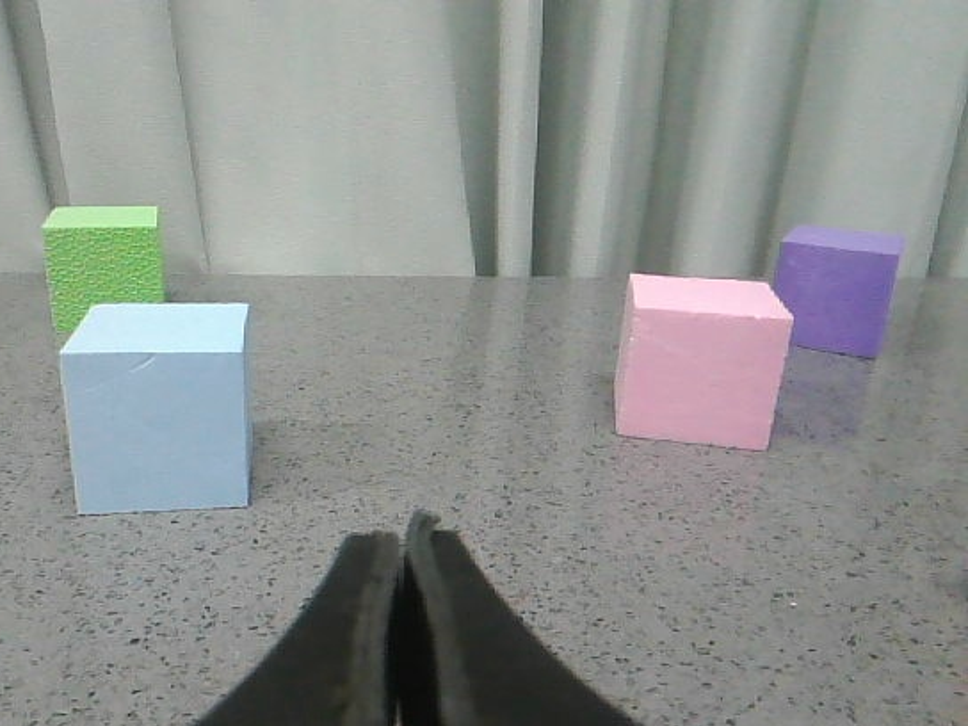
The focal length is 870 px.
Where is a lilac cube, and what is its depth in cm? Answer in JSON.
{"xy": [835, 274], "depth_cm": 48.6}
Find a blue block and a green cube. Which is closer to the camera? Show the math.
Blue block: pixel (155, 374), depth ≈ 29.6 cm
Green cube: pixel (104, 250), depth ≈ 48.5 cm
Comparison: 29.6 < 48.5
Answer: blue block
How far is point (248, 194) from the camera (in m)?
0.614
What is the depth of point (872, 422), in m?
0.406
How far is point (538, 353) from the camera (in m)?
0.489
